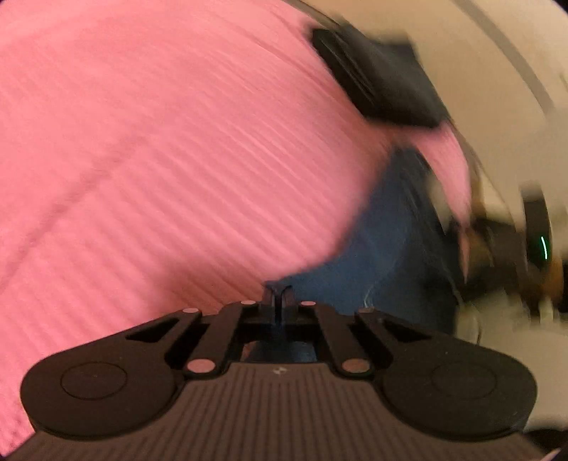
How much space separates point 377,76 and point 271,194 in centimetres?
31.2

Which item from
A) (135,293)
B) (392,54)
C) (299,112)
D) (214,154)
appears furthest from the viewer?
(392,54)

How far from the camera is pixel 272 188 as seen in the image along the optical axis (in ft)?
0.808

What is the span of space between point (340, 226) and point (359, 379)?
0.212 m

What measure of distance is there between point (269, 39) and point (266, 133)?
0.243m

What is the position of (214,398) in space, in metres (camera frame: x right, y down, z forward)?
(-0.017, 0.037, 0.052)

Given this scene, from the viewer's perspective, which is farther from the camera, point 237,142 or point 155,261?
point 237,142

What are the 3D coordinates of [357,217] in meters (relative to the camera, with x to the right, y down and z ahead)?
(0.075, -0.023, 0.276)

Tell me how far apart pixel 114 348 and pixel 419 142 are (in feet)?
1.713

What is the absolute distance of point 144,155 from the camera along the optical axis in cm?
20.2

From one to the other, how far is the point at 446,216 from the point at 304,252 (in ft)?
0.815

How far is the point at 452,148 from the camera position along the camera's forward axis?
52.0 cm

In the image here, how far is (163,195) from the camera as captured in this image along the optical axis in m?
0.198

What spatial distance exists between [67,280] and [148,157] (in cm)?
12.4

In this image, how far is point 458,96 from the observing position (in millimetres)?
573

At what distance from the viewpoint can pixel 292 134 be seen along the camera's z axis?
28.6 cm

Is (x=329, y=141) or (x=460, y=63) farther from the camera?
(x=460, y=63)

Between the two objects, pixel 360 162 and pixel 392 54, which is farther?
pixel 392 54

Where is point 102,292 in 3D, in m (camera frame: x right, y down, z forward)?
(-0.130, 0.038, 0.153)

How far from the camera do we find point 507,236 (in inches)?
9.97

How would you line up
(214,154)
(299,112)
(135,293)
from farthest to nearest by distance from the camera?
(299,112) → (214,154) → (135,293)

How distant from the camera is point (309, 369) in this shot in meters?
0.064

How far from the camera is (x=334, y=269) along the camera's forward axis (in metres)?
0.230
